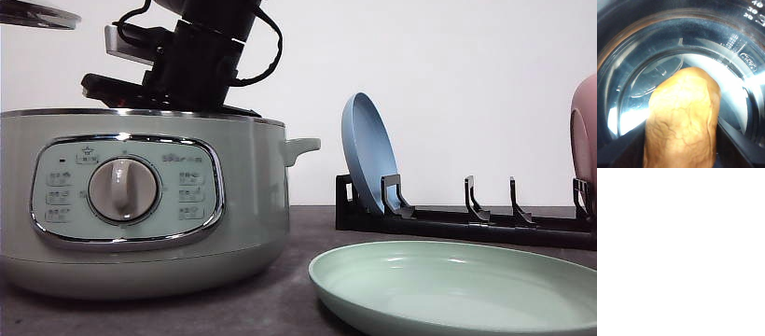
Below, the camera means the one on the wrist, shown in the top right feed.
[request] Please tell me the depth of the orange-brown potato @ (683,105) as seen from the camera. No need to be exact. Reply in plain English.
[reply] The orange-brown potato @ (683,105) lies at roughly 9 cm from the camera.
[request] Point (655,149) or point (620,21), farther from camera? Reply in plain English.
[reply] When point (655,149) and point (620,21) are compared by camera distance, the farther is point (620,21).
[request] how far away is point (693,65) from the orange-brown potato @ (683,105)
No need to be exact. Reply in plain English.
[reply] Straight-line distance, the orange-brown potato @ (683,105) to point (693,65): 8 cm.
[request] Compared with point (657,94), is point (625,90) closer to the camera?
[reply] No.
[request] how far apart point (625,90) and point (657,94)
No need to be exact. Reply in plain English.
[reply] Point (657,94) lies at a distance from point (625,90) of about 8 cm.
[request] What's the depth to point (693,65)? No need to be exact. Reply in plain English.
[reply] Seen from the camera, point (693,65) lies at a depth of 17 cm.
